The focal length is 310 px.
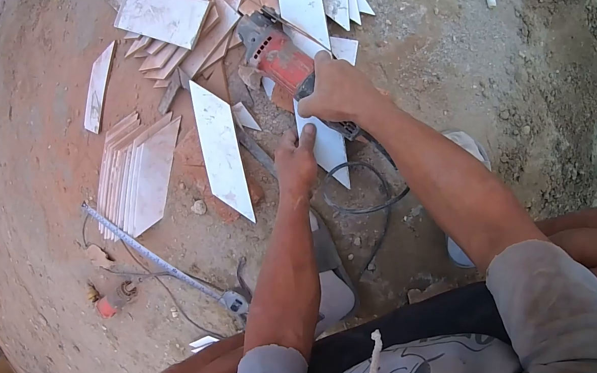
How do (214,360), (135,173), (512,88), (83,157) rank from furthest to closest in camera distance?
1. (83,157)
2. (135,173)
3. (512,88)
4. (214,360)

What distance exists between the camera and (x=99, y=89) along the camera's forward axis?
2.189 feet

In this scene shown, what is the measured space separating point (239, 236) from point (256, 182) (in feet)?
0.429

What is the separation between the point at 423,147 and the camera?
30.7 cm

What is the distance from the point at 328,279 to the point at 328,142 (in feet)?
0.812

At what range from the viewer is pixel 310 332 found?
0.348 metres

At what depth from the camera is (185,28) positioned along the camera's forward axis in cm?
46.6

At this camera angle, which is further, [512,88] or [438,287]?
[438,287]

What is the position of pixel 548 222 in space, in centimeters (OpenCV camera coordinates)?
(32.6, 4.9, 30.7)

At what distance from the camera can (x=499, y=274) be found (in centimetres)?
21.9

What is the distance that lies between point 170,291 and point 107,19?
2.439 ft

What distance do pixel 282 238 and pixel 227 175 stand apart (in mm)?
208

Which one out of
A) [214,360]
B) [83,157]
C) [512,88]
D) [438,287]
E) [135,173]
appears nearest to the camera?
[214,360]

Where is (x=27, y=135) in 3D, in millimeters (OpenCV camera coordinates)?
(-1030, -184, 833)

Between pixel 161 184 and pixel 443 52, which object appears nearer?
pixel 443 52

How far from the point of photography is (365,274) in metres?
0.595

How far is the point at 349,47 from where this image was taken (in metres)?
0.482

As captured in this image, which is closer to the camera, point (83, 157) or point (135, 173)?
point (135, 173)

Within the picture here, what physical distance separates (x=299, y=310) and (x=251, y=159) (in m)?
0.327

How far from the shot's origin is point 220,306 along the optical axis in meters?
0.707

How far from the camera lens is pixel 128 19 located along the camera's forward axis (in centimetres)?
53.4

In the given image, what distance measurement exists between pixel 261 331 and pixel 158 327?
2.244ft

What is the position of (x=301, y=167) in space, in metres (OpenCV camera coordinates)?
(0.005, -0.027, 0.446)
